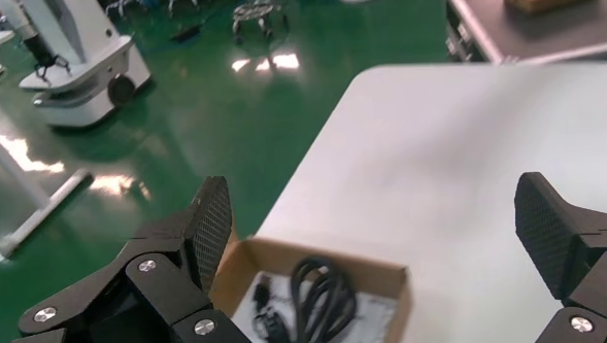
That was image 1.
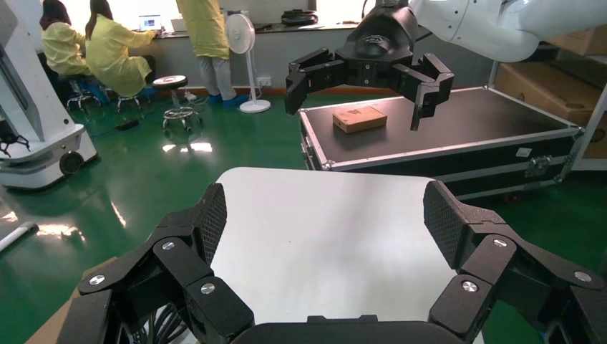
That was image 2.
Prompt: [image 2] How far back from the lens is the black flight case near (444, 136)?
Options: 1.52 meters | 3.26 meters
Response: 1.52 meters

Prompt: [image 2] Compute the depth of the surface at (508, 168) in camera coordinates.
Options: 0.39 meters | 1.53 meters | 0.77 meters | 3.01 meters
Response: 1.53 meters

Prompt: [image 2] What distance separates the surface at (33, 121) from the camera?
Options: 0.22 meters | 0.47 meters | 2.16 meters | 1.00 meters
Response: 2.16 meters

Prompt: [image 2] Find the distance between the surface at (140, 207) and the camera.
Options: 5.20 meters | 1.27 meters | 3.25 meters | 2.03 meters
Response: 2.03 meters

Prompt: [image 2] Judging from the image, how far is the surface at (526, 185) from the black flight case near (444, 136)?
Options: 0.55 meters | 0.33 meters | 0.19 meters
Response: 0.55 meters

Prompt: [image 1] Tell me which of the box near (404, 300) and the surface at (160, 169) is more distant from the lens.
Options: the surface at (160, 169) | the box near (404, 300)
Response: the surface at (160, 169)

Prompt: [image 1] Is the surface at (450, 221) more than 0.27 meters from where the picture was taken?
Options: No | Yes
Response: Yes

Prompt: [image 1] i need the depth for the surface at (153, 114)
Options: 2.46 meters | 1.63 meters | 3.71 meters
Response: 2.46 meters

